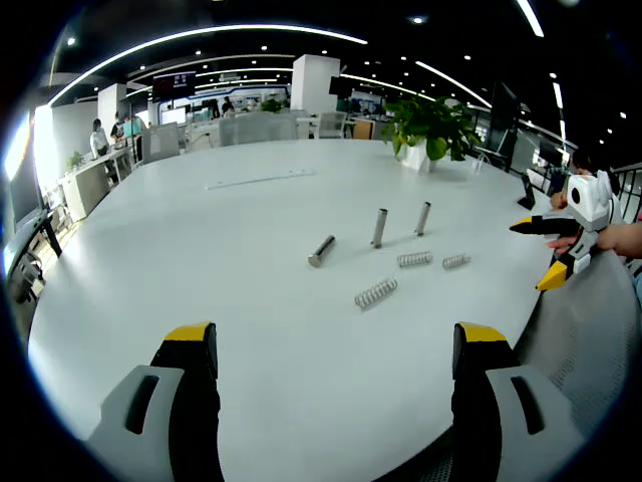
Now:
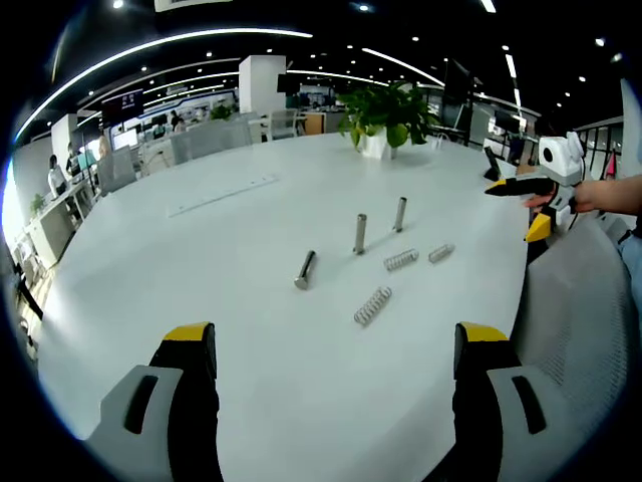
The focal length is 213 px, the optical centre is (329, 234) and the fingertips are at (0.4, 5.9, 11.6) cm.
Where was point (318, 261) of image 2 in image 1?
[335, 246]
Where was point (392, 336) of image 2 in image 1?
[388, 324]
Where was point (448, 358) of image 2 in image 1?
[447, 359]
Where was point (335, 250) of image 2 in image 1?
[354, 240]
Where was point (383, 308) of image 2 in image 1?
[386, 298]
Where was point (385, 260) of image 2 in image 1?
[399, 257]
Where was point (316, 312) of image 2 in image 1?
[322, 289]
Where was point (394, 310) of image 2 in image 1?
[397, 302]
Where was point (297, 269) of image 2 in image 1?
[314, 248]
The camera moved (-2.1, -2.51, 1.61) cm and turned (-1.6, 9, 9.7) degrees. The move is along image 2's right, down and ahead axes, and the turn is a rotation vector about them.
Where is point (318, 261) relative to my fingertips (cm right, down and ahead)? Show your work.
Match in image 1: (335, 246)
Lens distortion: too large to triangulate
Estimated depth ≈ 28.1 cm
Right of the camera = (x − centre x) × depth / focal length = (318 − 329) × 28.1 / 213 = -1.5 cm
Down from the camera = (y − centre y) × depth / focal length = (261 − 234) × 28.1 / 213 = 3.6 cm
Offset = (right, down, depth) − fingertips = (-1.5, 3.6, 28.1) − (0.4, 5.9, 11.6) = (-1.9, -2.3, 16.5) cm
If I closed now, would that point be between the fingertips? no
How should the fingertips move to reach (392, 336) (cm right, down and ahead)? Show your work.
Match in image 1: (388, 324)
Lens distortion: too large to triangulate
Estimated depth ≈ 18.8 cm
Right of the camera ≈ 6.3 cm
Down from the camera ≈ 10.2 cm
Offset = (right, down, depth) − fingertips = (6.3, 10.2, 18.8) − (0.4, 5.9, 11.6) = (5.9, 4.3, 7.2) cm
If I closed now, would that point be between the fingertips? no
